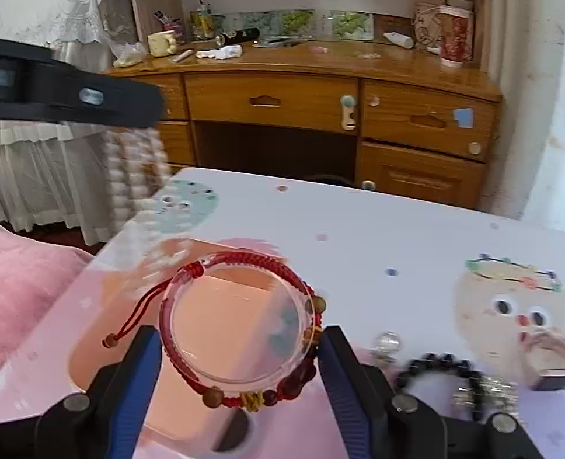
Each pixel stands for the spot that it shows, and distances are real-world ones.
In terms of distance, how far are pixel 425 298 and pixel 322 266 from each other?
0.113 metres

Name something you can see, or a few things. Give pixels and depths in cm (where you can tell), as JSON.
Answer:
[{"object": "wooden desk", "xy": [326, 95], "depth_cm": 83.4}, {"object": "red cord bracelet", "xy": [233, 276]}, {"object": "clear bangle", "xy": [239, 334]}]

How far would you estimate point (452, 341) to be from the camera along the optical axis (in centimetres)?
28.9

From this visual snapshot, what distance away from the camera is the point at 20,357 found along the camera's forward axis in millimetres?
273

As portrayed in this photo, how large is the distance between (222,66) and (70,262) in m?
0.619

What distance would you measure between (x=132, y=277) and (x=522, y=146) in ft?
2.268

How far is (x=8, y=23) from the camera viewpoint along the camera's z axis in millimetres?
1055

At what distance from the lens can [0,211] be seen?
4.971 ft

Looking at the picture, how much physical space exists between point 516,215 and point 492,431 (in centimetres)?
68.5

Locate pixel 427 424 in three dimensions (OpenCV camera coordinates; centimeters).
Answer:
(3.3, 4.2, 6.6)

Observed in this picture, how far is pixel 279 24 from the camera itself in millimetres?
1238

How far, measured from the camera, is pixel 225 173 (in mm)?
531

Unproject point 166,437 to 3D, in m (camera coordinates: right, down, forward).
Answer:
(-0.072, 0.134, 0.193)

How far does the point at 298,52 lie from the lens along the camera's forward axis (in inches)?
36.71

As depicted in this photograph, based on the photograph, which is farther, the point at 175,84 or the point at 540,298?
the point at 175,84

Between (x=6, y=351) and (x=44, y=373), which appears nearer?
(x=44, y=373)

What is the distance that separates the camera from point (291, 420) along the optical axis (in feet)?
0.792

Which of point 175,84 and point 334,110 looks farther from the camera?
point 175,84
